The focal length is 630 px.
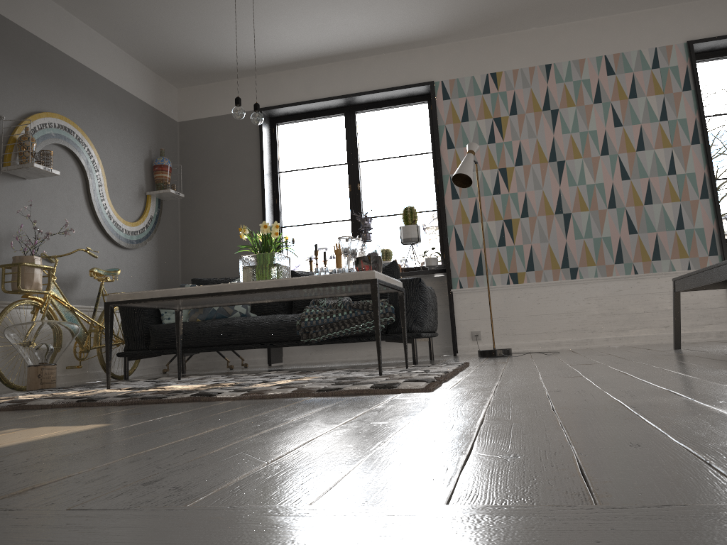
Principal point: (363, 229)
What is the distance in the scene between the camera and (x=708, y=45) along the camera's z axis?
5.61m

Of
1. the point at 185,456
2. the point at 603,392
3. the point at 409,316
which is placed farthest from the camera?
the point at 409,316

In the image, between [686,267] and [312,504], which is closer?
[312,504]

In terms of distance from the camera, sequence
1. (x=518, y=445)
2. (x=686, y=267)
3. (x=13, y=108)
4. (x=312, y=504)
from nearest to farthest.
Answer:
(x=312, y=504), (x=518, y=445), (x=13, y=108), (x=686, y=267)

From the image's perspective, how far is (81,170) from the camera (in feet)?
16.8

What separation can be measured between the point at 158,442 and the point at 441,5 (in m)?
4.88

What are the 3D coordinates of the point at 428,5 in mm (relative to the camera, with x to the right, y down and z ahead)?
(561, -1938, 5426)

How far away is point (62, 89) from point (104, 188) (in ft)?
2.82

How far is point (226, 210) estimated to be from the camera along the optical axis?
21.2ft

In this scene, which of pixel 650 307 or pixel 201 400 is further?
pixel 650 307

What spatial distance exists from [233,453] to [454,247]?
4826mm

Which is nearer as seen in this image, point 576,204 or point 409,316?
point 409,316

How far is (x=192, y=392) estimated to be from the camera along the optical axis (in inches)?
100.0

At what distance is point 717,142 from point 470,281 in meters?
34.3

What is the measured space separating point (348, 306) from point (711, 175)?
342 centimetres

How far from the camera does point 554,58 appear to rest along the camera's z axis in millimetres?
5880

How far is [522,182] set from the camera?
18.9ft

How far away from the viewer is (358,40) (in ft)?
19.6

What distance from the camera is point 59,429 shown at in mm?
1709

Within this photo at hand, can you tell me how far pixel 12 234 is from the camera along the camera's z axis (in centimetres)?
435

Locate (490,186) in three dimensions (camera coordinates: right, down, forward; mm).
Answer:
(1185, -403, 5840)

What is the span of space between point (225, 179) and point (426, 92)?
224 centimetres

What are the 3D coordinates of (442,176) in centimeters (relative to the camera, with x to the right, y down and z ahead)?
(75, -51, 595)
